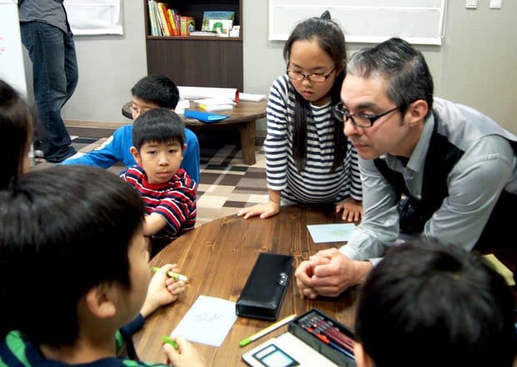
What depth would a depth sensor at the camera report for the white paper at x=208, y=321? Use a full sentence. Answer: The white paper at x=208, y=321 lies at roughly 1.52 meters from the camera.
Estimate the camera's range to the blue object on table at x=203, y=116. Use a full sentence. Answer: The picture puts the blue object on table at x=203, y=116 at a depth of 3.91 meters.
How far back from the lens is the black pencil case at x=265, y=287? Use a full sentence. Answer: From where the picture was taken, the black pencil case at x=265, y=287 is about 1.60 meters away.
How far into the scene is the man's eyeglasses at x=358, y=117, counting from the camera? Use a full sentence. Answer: The z-distance from the camera to the man's eyeglasses at x=358, y=117 is 1.67 meters.
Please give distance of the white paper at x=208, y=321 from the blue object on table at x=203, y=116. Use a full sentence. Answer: The distance from the white paper at x=208, y=321 to the blue object on table at x=203, y=116 is 2.47 meters.
